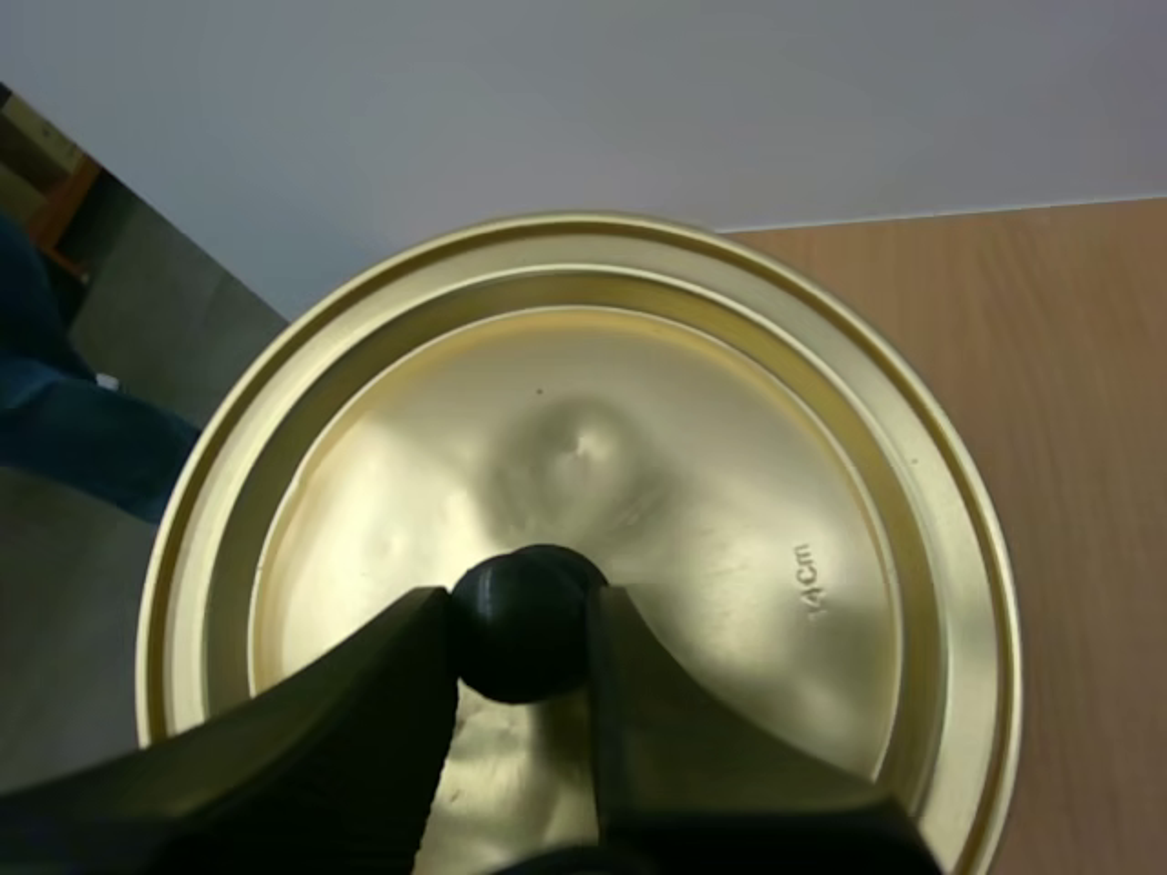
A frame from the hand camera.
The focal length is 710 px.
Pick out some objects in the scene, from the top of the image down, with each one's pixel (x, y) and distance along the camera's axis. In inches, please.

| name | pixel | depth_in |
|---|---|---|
| brown wooden furniture | [50, 223] | 77.6 |
| brown wooden furniture | [1042, 334] | 11.5 |

